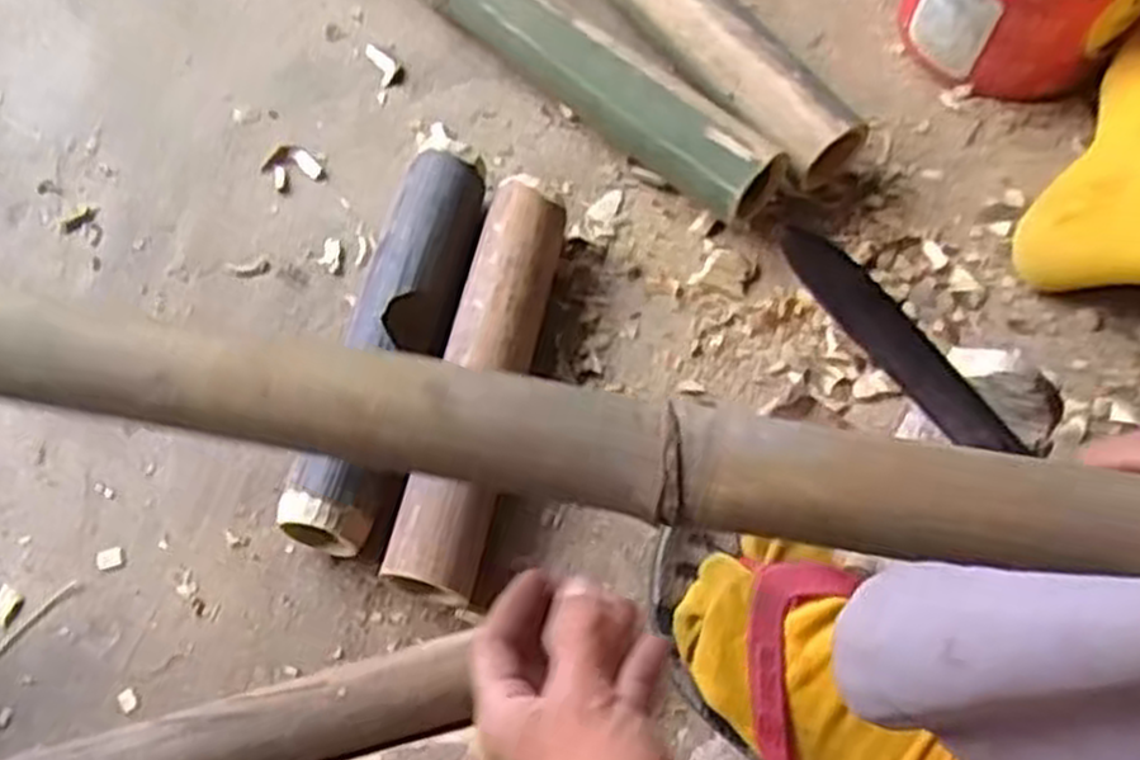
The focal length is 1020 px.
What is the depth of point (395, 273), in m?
0.614
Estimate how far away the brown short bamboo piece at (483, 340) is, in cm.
63.2
